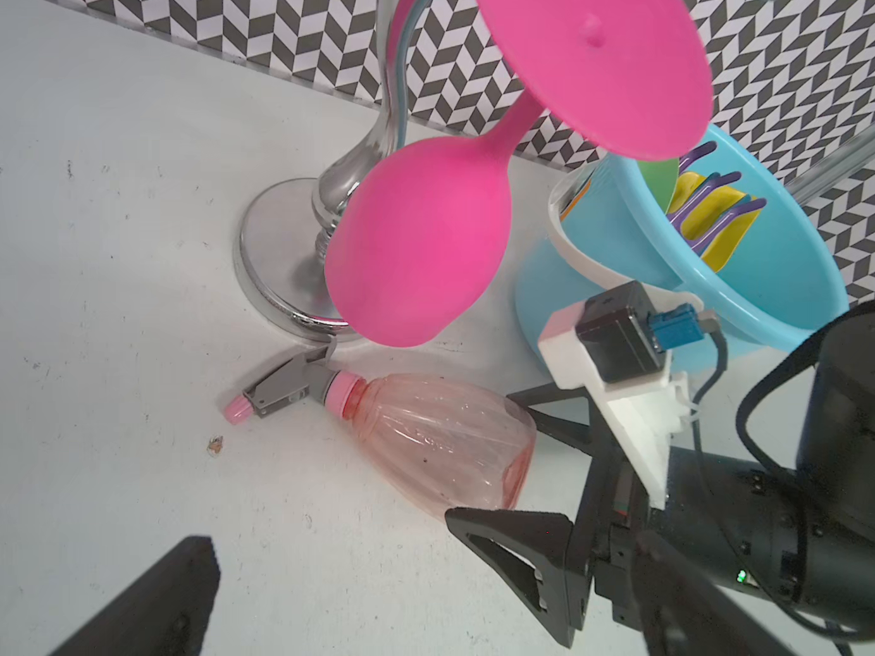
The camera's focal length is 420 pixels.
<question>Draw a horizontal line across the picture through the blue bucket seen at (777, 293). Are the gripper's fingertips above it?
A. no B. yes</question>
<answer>A. no</answer>
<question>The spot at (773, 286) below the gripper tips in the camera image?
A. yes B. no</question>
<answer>B. no</answer>
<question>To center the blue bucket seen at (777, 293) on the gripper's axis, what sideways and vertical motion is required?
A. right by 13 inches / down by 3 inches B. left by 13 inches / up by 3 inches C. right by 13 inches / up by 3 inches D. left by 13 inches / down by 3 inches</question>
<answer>A. right by 13 inches / down by 3 inches</answer>
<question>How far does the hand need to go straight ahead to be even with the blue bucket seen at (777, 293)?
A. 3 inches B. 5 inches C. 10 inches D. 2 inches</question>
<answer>C. 10 inches</answer>
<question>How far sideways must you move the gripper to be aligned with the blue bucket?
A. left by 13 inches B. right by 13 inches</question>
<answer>B. right by 13 inches</answer>
